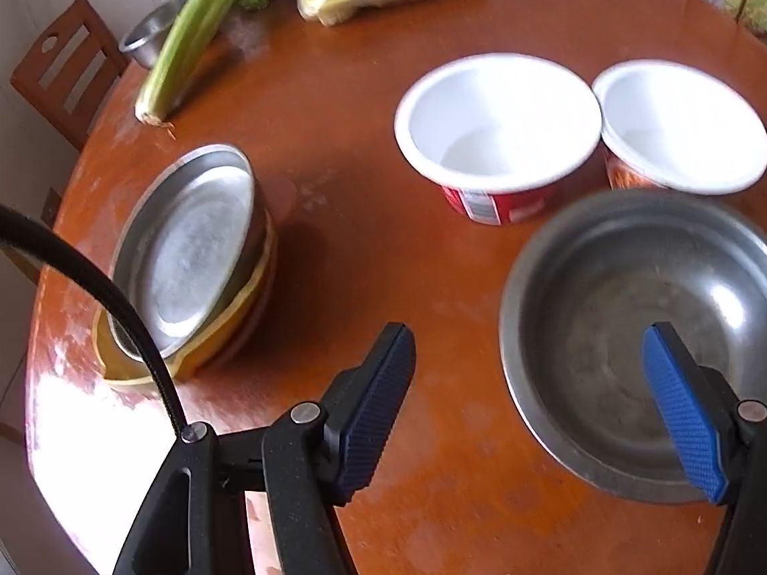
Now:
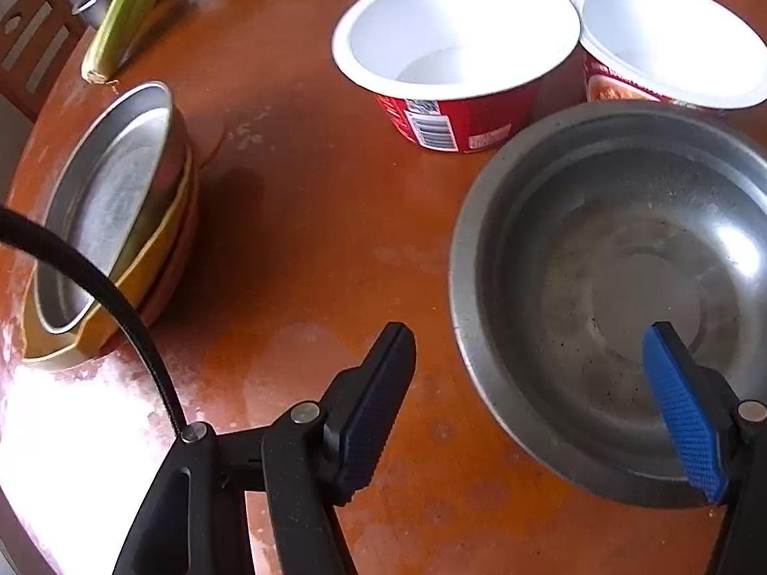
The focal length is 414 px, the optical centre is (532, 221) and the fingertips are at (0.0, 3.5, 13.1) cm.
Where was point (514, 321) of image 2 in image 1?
[546, 362]
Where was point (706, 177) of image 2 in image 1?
[704, 246]
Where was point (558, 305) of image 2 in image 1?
[579, 349]
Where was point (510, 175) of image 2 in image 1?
[546, 254]
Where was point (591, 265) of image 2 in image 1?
[607, 318]
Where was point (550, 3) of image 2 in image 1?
[576, 97]
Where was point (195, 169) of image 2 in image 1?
[275, 232]
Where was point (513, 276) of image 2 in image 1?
[546, 328]
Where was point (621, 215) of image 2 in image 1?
[633, 278]
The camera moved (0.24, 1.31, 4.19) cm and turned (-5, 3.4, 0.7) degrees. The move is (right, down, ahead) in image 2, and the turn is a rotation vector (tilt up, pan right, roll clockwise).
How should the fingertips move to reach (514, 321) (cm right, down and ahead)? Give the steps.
Match in image 1: (546, 362)
Lens distortion: small
Corrected for the turn = (546, 362) rotated by (5, -3.4, -0.7) degrees = (523, 323)
Disparity in x = 523 − 514 = 9 px, too small to triangulate
Depth ≈ 13.3 cm
Right of the camera = (x − centre x) × depth / focal length = (514 − 532) × 13.3 / 414 = -0.6 cm
Down from the camera = (y − centre y) × depth / focal length = (321 − 221) × 13.3 / 414 = 3.2 cm
From the fingertips = (right, down, depth) − fingertips = (-0.6, 3.2, 13.3) − (0.0, 3.5, 13.1) = (-0.6, -0.3, 0.2) cm
Would the fingertips close on that exact spot? yes
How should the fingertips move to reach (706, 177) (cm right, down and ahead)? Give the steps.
Match in image 1: (704, 246)
Lens distortion: too large to triangulate
Depth ≈ 16.3 cm
Right of the camera ≈ 7.4 cm
Down from the camera ≈ -1.9 cm
From the fingertips = (right, down, depth) − fingertips = (7.4, -1.9, 16.3) − (0.0, 3.5, 13.1) = (7.4, -5.4, 3.2) cm
Would the fingertips close on that exact spot? no
